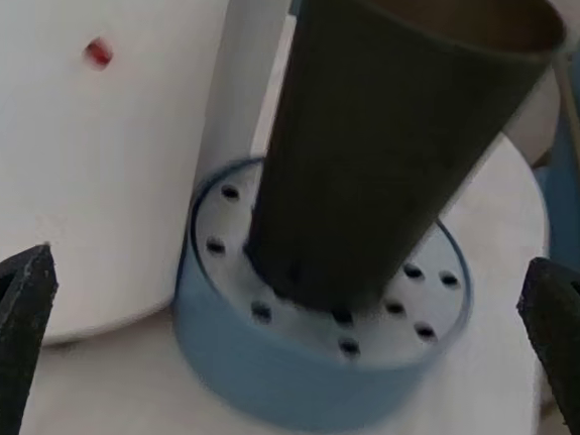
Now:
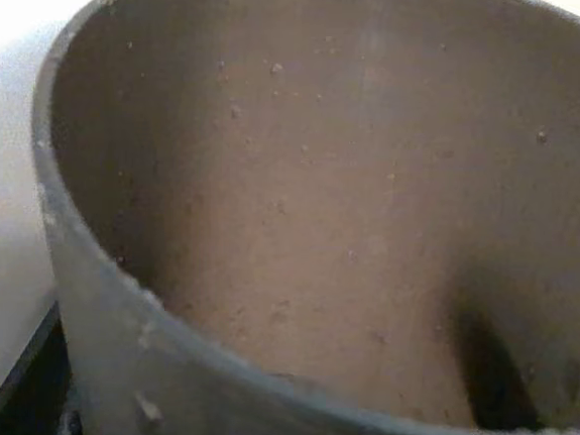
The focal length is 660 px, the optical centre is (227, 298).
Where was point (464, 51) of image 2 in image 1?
out of view
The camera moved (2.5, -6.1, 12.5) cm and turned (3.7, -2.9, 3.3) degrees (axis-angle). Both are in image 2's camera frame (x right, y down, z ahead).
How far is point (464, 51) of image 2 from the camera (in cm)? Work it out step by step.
Same point in image 1: out of view, so can't triangulate
Estimated depth ≈ 9.9 cm
